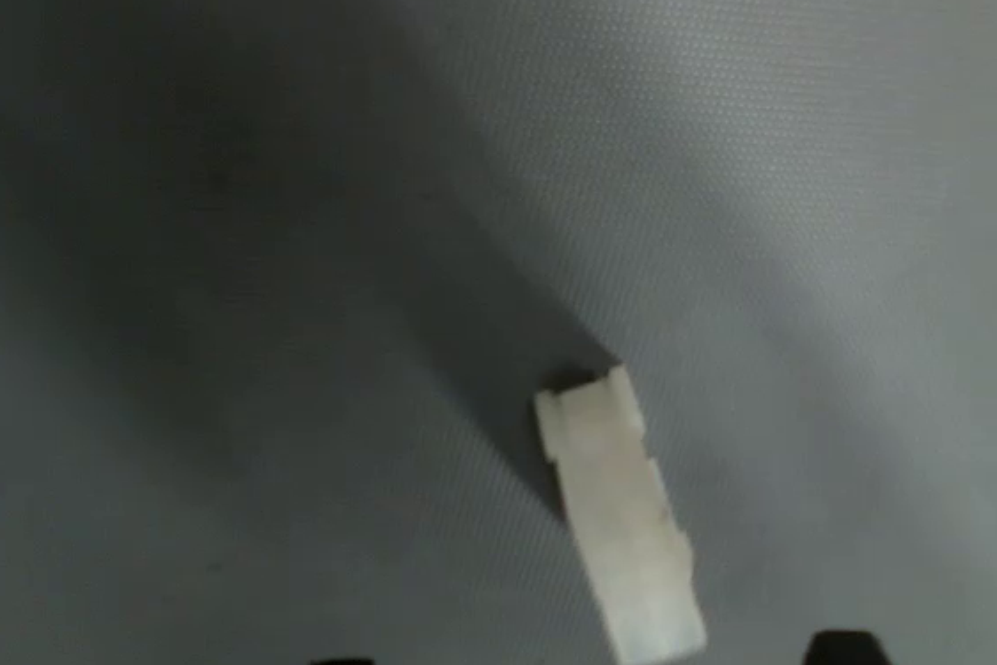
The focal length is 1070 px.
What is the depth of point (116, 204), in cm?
11.6
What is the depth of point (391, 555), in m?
0.14
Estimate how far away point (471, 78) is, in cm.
11.5
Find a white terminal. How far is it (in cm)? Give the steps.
Position in the image: (637, 555)
Edge pixels: (579, 386), (672, 660)
Size in the image = √((672 - 579)² + (660 - 386)²) = 289 px
Actual size ≈ 3.2 cm
Distance = focal length × actual size / size in the image = 1070 × 3.2 / 289 = 11.8 cm
